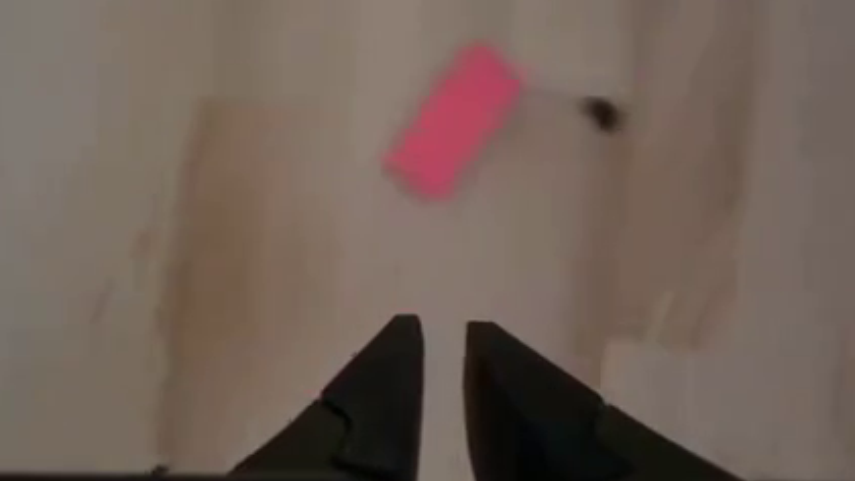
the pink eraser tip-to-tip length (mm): 53
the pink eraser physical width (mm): 24
